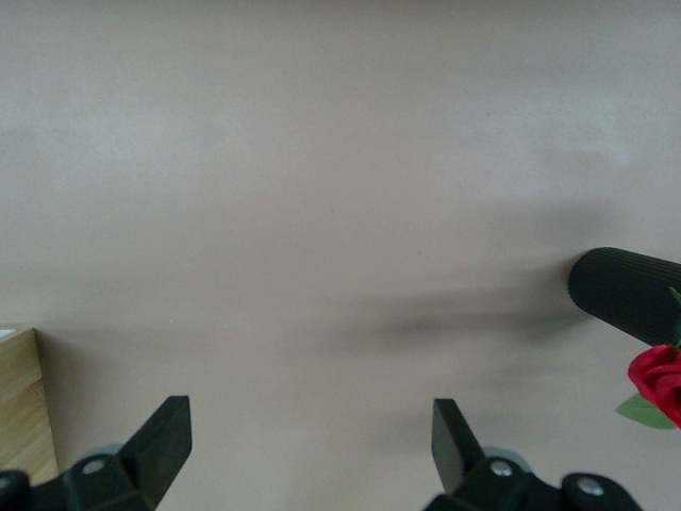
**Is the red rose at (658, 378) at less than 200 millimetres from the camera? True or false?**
False.

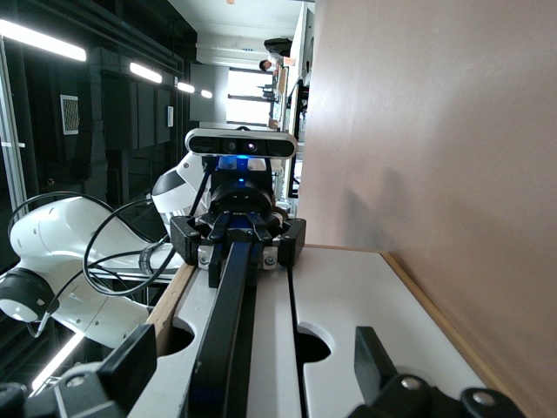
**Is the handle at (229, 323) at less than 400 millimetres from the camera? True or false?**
True.

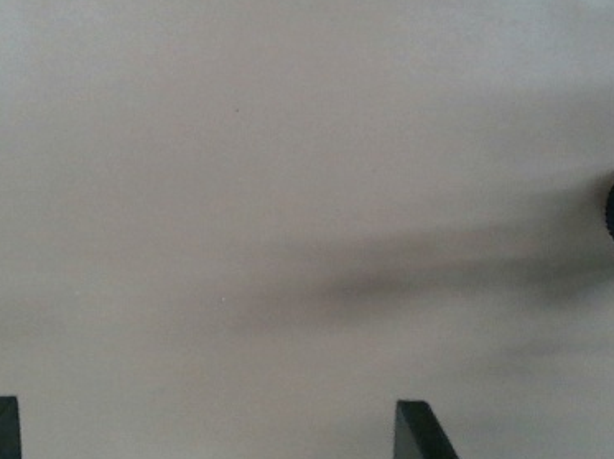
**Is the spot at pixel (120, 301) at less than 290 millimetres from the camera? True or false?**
False.

